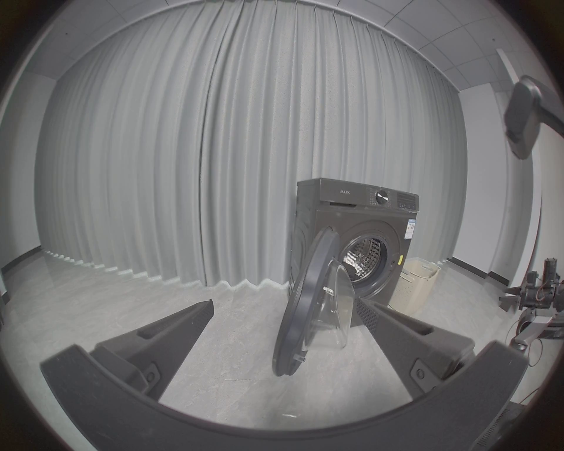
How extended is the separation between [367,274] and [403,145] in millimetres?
1242

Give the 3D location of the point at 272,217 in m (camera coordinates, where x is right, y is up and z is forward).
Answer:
(-0.065, 0.055, 1.101)

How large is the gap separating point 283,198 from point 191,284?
100.7 cm

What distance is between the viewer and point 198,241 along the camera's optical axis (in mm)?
1002

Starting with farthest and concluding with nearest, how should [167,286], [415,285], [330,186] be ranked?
[167,286] > [415,285] > [330,186]

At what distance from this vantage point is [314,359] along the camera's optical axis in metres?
0.597

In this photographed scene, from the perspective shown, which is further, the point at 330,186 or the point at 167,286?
the point at 167,286

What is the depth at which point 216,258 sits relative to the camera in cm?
111.3

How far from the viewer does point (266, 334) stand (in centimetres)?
74.5

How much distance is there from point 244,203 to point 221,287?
0.694m

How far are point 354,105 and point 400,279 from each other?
1.365m

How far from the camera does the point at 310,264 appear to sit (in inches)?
11.08

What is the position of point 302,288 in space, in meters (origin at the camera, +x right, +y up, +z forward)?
(0.039, -0.117, 0.266)

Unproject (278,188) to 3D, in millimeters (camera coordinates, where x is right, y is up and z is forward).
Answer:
(-18, 251, 1043)

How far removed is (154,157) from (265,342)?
1.379 meters

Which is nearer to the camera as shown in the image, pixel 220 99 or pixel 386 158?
pixel 220 99

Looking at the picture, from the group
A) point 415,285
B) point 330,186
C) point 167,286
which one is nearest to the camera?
point 330,186

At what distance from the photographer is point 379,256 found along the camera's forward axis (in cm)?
73.8

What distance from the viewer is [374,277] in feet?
2.386

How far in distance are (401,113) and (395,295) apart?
5.272 ft

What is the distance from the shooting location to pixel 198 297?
0.963m

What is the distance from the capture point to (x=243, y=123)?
908mm

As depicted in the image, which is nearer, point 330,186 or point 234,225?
point 330,186
